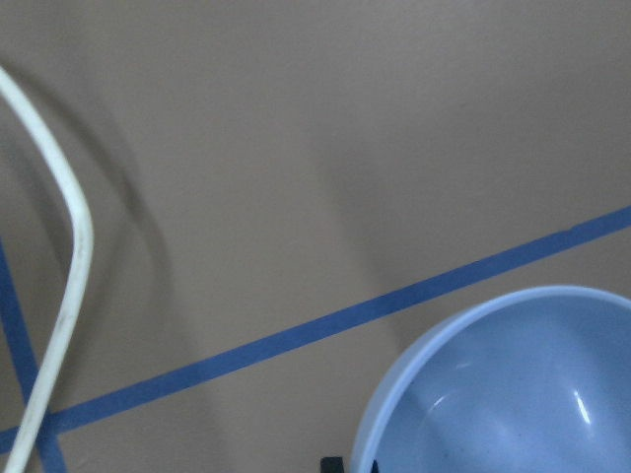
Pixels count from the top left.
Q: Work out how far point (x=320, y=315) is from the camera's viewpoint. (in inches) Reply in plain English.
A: Around 8.8 inches.
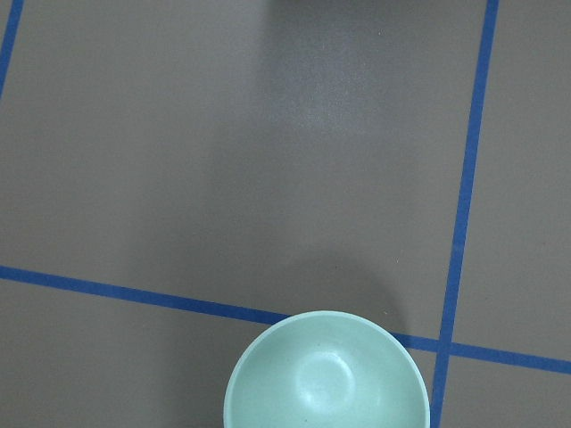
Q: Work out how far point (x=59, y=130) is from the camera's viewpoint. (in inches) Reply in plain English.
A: Around 13.5 inches.
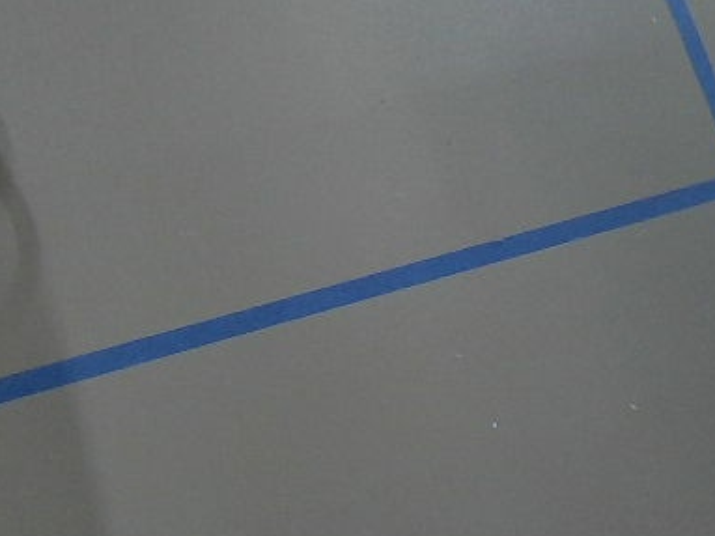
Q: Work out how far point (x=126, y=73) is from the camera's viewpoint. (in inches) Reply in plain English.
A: Around 15.2 inches.
